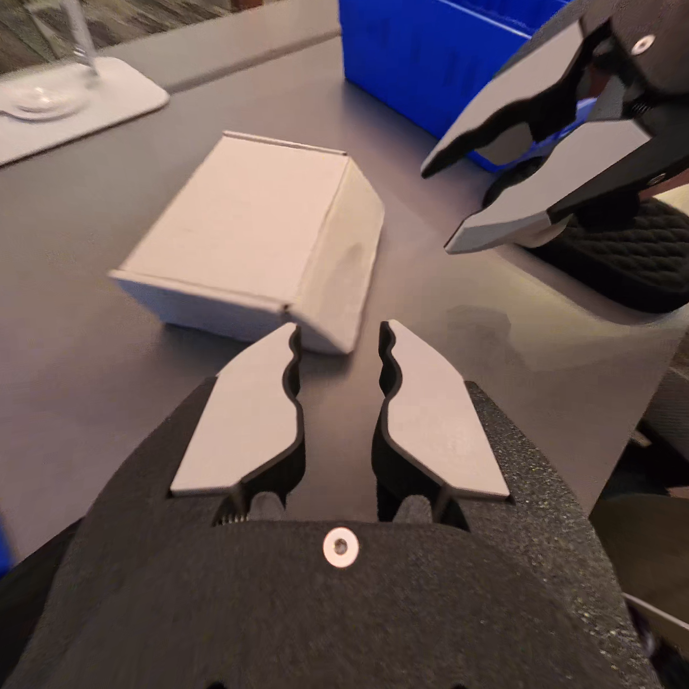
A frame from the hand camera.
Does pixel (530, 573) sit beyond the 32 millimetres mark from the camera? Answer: yes
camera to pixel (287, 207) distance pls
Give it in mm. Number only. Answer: 196
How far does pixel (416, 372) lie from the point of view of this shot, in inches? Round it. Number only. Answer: 4
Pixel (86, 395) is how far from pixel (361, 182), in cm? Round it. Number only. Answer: 25
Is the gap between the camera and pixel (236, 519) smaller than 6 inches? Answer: yes
